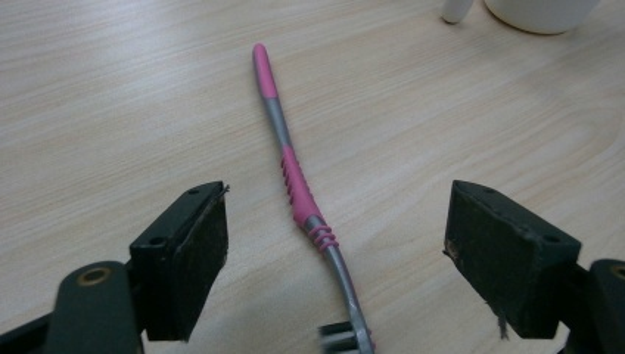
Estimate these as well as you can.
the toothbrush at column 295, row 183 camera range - 5.7 inches.
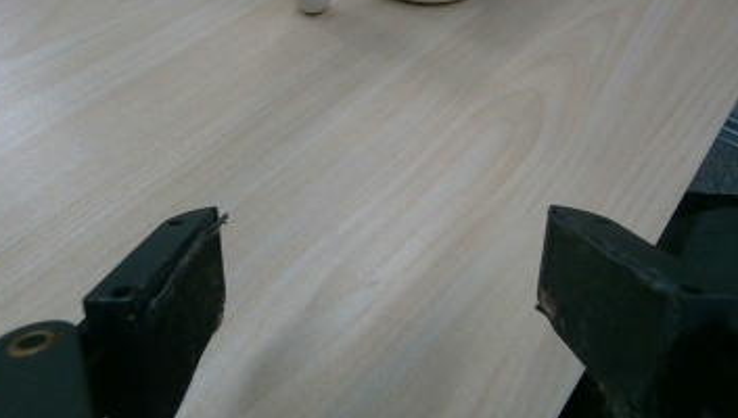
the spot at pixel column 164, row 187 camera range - 6.0 inches.
